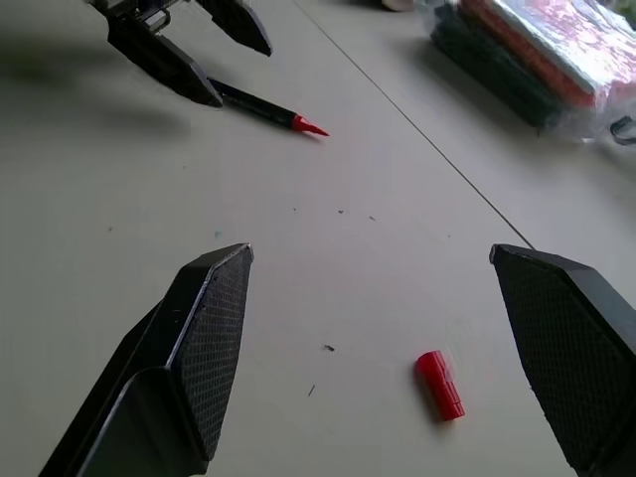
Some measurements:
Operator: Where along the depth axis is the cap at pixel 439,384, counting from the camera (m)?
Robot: 0.188 m
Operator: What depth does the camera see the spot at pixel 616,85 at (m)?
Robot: 0.342 m
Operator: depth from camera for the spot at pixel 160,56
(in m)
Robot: 0.233 m
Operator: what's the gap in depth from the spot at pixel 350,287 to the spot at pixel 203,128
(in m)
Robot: 0.044 m
